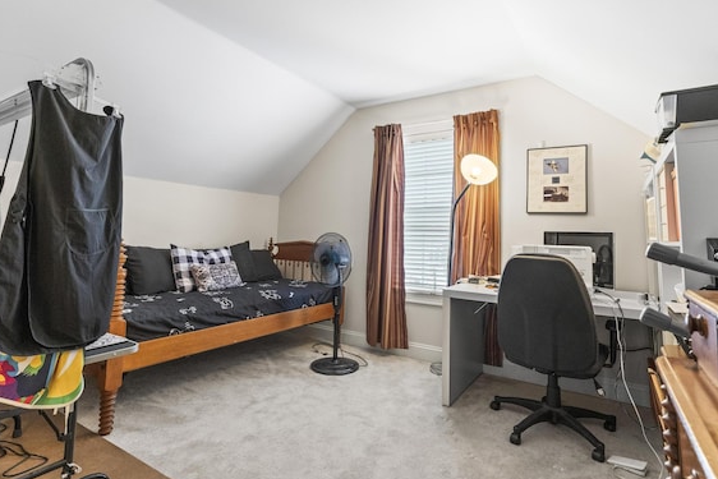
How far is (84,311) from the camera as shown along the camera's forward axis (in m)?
1.14

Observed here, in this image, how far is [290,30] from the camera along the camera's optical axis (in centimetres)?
242

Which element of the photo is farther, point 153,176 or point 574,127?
point 153,176

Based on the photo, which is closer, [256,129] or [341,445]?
[341,445]

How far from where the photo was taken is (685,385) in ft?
1.94

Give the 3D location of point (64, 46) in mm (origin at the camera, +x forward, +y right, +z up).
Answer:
(2154, -1678, 1098)

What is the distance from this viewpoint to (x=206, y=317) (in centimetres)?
251

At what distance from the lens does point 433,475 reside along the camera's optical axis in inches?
62.9

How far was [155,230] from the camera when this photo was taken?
3381 mm

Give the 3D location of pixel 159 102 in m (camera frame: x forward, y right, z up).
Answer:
(2.75, -1.47, 1.01)

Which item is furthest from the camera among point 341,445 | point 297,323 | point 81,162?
point 297,323

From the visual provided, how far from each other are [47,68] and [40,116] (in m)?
1.54

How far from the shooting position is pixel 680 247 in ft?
4.21

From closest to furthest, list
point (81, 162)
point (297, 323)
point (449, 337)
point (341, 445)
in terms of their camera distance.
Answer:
1. point (81, 162)
2. point (341, 445)
3. point (449, 337)
4. point (297, 323)

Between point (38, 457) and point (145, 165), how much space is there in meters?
2.25

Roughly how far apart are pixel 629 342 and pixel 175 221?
3914 millimetres

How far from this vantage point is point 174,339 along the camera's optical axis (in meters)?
2.32

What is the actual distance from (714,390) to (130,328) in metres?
2.49

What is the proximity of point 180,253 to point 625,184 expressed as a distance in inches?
141

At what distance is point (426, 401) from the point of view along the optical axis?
7.81ft

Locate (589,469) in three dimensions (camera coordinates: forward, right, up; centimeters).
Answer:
(164, 110, -109)

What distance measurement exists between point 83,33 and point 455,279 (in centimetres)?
297

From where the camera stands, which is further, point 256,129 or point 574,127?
point 256,129
